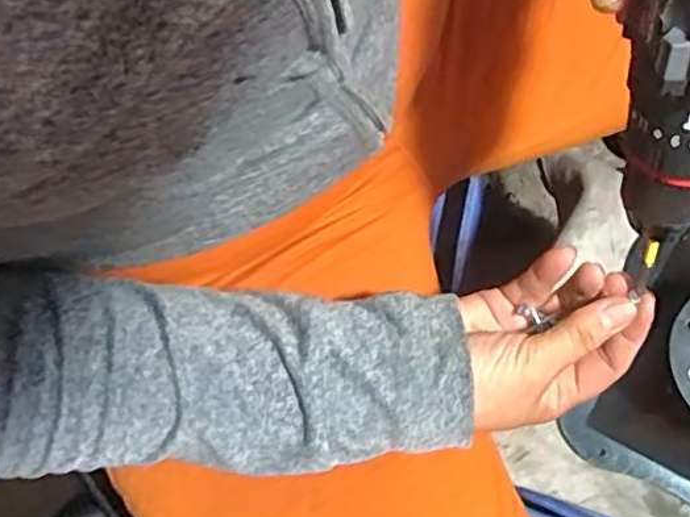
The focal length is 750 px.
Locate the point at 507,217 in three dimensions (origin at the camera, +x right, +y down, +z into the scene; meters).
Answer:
(0.177, -0.044, 0.788)

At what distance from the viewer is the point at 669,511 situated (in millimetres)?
439

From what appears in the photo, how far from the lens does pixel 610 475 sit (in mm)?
460

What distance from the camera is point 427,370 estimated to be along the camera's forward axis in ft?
1.121

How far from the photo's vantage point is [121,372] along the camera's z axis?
34.1cm

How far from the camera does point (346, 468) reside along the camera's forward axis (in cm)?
36.0

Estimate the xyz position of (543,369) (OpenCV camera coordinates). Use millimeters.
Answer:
(94, 52, 342)

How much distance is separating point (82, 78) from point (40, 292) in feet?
0.595

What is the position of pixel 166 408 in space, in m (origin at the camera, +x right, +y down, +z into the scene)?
(-0.069, 0.063, 0.342)

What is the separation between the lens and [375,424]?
342 mm

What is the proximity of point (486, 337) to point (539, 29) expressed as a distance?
221 millimetres

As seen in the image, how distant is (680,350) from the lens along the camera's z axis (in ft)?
1.341

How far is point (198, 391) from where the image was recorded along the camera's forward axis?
341 mm

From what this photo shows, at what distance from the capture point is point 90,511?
598 millimetres

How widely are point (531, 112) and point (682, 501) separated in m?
0.272
